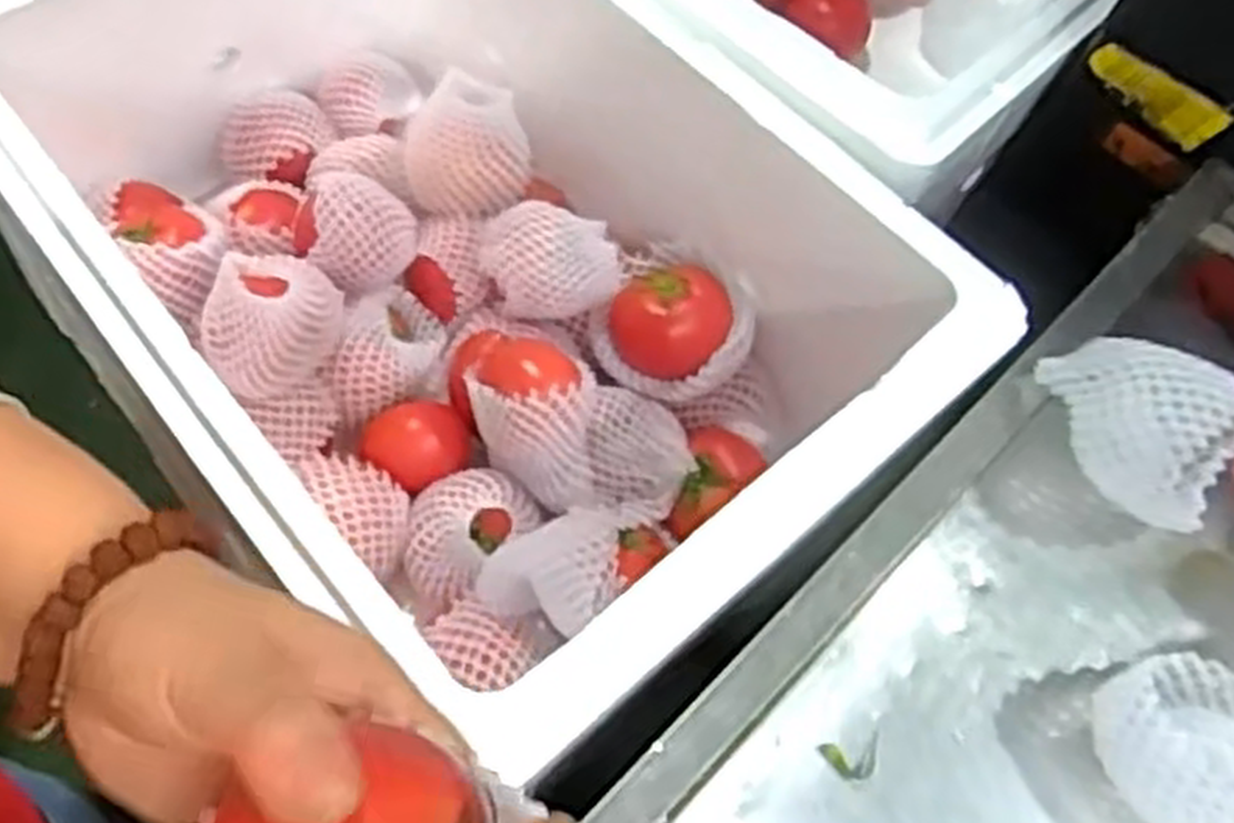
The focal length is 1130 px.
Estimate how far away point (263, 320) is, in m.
0.64
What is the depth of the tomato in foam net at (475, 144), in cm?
75.2
